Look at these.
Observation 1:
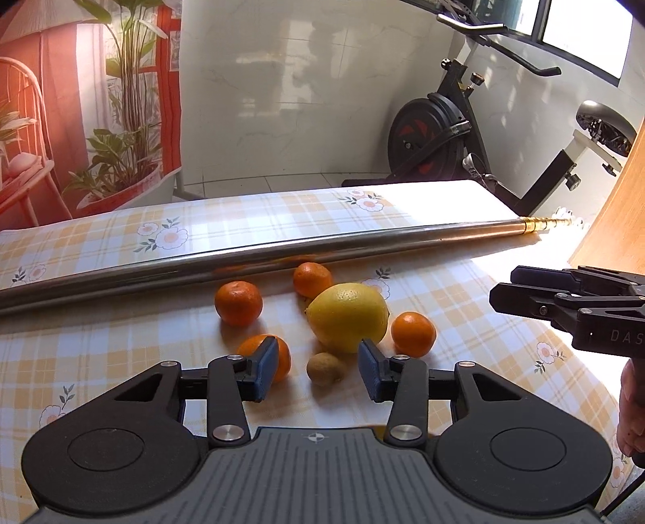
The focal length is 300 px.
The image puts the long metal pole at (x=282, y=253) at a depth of 11.0 in.
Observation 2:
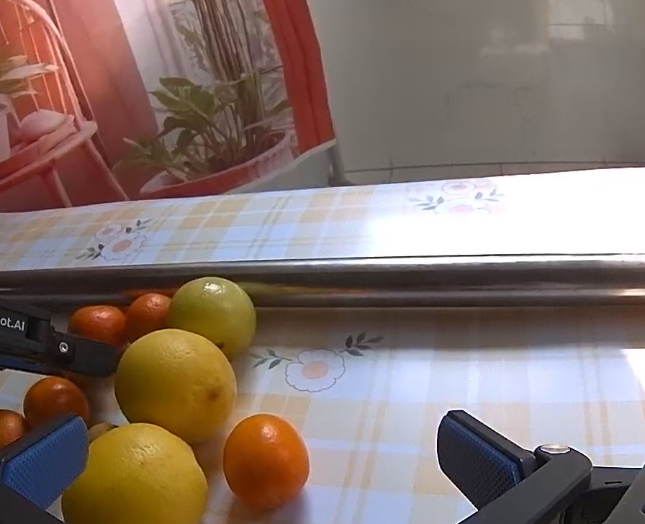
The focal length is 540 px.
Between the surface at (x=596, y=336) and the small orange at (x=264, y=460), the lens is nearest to the small orange at (x=264, y=460).
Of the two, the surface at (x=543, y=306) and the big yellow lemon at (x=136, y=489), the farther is the surface at (x=543, y=306).
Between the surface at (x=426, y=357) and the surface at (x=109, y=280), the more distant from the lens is the surface at (x=109, y=280).
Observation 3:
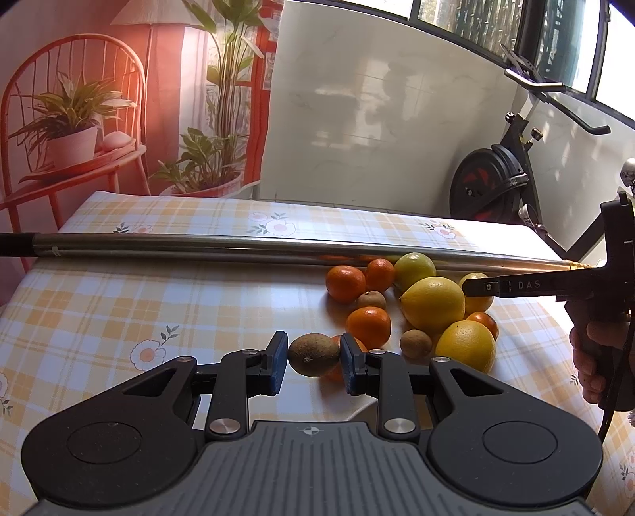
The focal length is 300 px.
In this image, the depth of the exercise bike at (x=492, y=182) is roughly 42.6 in.
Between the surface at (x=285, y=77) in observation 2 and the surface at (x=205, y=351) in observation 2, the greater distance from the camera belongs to the surface at (x=285, y=77) in observation 2.
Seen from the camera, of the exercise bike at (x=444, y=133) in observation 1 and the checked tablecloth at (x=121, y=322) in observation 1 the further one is the exercise bike.
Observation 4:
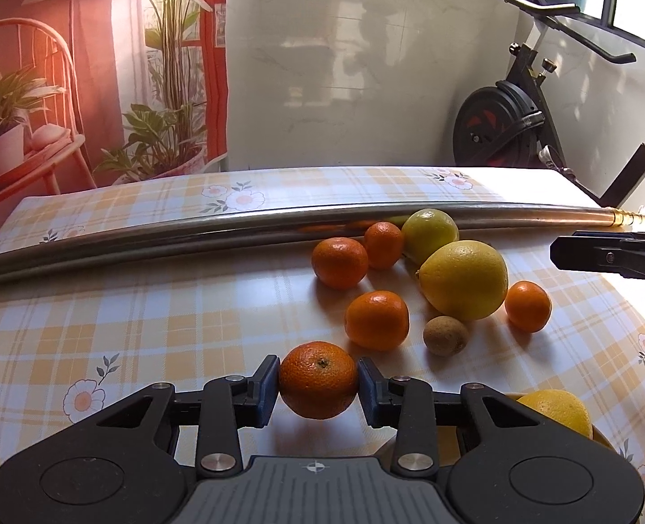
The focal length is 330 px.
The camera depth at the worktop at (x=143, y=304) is 8.2 in.
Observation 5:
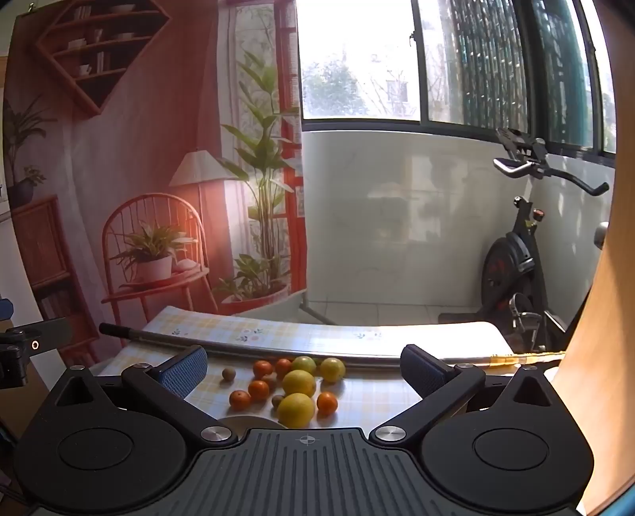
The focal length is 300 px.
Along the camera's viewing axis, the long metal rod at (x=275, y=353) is 23.1 in out.
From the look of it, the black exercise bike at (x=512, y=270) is 41.6 in from the camera.
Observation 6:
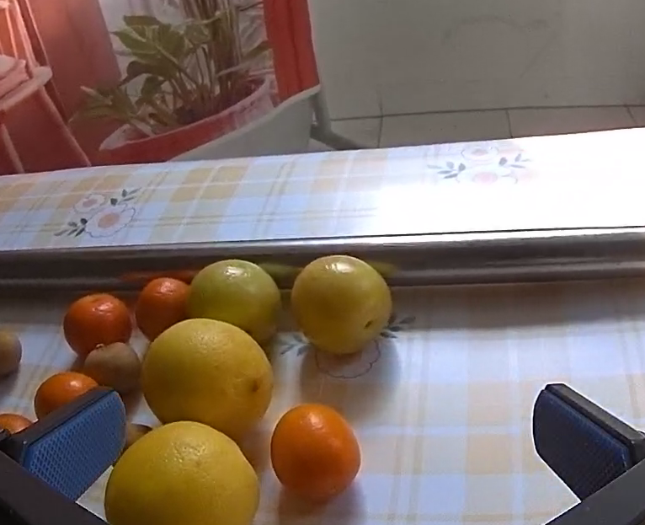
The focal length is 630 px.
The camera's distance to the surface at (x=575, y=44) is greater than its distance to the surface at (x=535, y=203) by 35.5 in.
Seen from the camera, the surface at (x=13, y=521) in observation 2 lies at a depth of 2.3 in.
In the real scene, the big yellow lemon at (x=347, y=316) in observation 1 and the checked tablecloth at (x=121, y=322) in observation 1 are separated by 7.6 in, point to point.
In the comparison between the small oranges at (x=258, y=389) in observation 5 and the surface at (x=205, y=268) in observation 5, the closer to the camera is the small oranges at (x=258, y=389) in observation 5.
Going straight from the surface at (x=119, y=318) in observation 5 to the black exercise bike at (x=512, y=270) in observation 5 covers 64.8 in.
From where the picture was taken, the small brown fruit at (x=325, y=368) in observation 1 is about 8.1 in away.
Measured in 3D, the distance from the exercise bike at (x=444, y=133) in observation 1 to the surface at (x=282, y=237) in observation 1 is 38.9 in.
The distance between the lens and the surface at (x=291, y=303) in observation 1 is 10.6 in.
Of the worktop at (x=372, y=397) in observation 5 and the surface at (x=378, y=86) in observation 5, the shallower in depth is the worktop at (x=372, y=397) in observation 5.
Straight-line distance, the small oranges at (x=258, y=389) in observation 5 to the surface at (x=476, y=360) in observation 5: 17.0 in.
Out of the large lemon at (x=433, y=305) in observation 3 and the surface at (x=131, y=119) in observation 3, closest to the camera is the large lemon at (x=433, y=305) in observation 3.
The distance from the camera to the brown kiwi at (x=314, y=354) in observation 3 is 5.1 in.
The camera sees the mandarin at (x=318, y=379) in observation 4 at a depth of 4.9 in.
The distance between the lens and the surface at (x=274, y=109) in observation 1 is 46.2 in.
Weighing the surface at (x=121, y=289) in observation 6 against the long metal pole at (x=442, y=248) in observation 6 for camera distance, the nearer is the long metal pole at (x=442, y=248) in observation 6.
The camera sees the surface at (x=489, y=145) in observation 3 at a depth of 52.1 in.
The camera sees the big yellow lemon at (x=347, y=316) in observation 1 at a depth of 8.4 in.
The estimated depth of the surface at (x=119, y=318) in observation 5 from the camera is 39.3 in.
